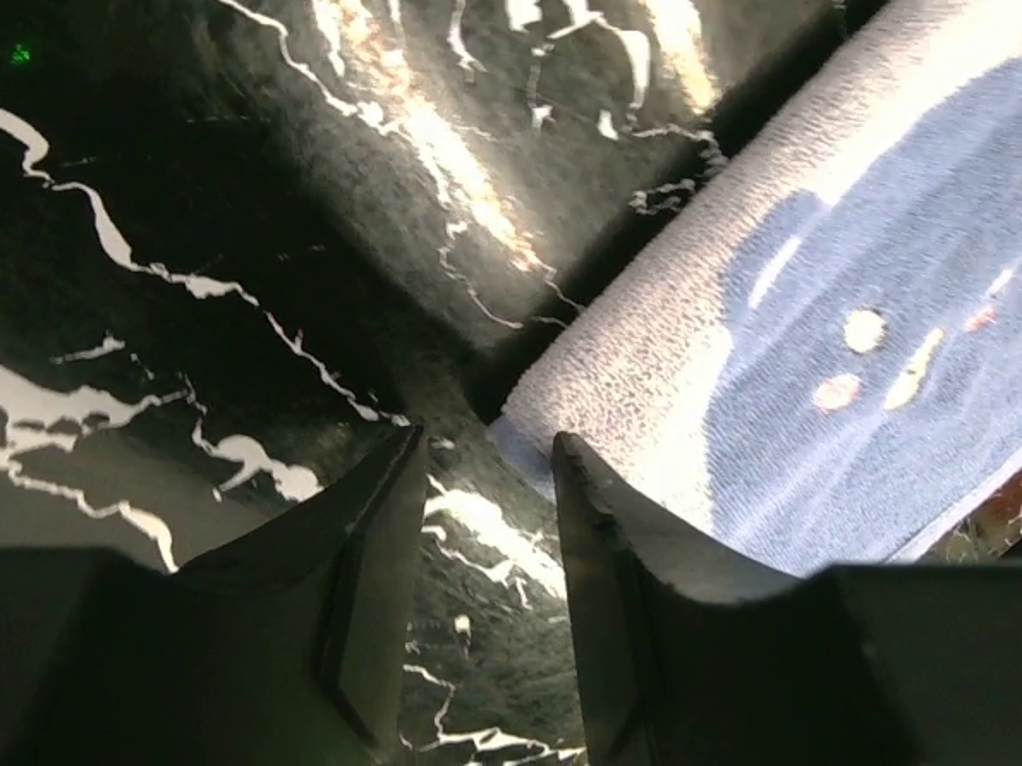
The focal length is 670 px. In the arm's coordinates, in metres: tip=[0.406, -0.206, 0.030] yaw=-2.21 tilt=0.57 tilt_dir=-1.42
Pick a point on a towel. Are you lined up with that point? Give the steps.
Towel: at (809, 370)
Spot straight below the gripper: (463, 413)
Error right in the picture ≈ 0.100 m
Error up in the picture ≈ -0.002 m
Picture right, in the arm's axes = (cos(yaw), sin(yaw)) = (cos(-2.21), sin(-2.21)) = (-0.597, -0.803)
Picture up, in the arm's axes = (-sin(yaw), cos(yaw)) = (0.803, -0.597)
Move = error right · picture right + error up · picture up = 0.100 · (-0.597, -0.803) + (-0.002) · (0.803, -0.597) = (-0.061, -0.079) m
Target = tip + move = (0.406, -0.206) + (-0.061, -0.079) = (0.345, -0.285) m
Distance to move = √((-0.061)² + (-0.079)²) = 0.100 m
Lined up (within 0.02 m)? 0.100 ≥ 0.02, so no
